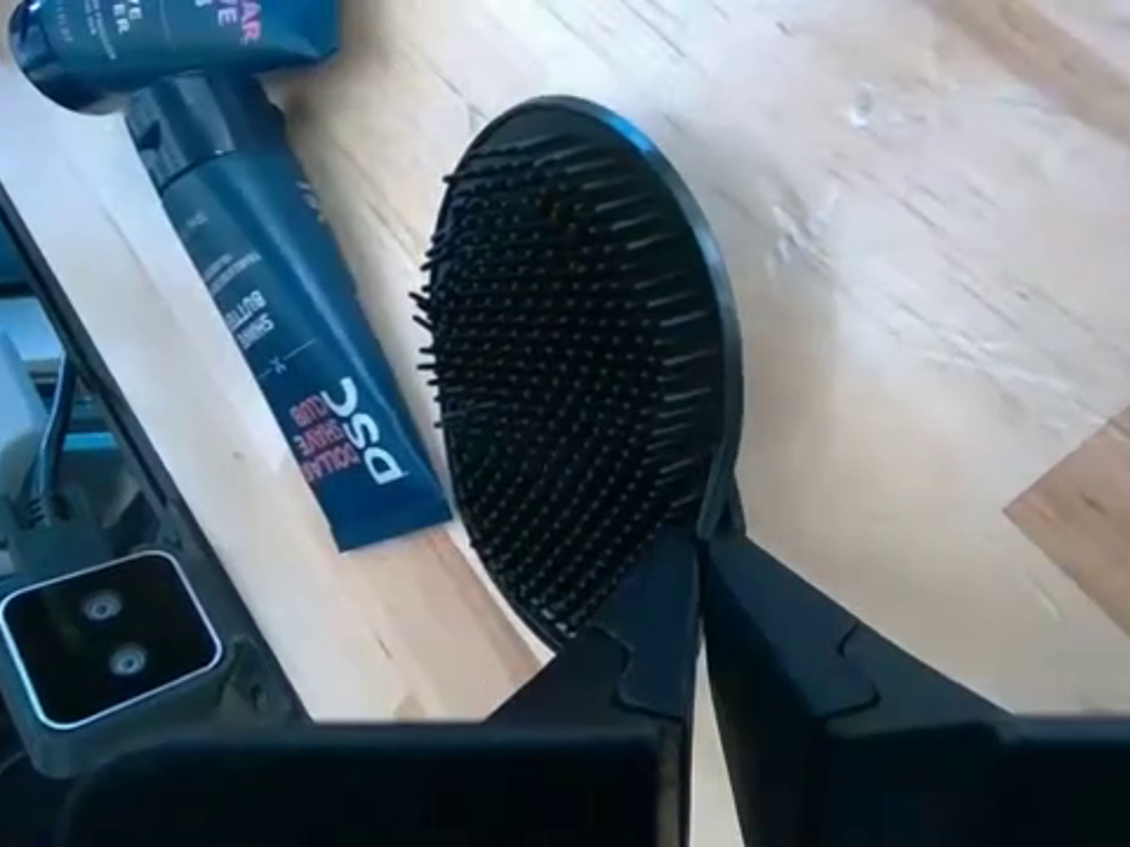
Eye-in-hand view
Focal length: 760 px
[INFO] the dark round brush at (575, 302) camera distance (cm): 11.7
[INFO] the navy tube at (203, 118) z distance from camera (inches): 6.4
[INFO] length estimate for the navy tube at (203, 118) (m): 0.108
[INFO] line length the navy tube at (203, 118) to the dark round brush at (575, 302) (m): 0.105
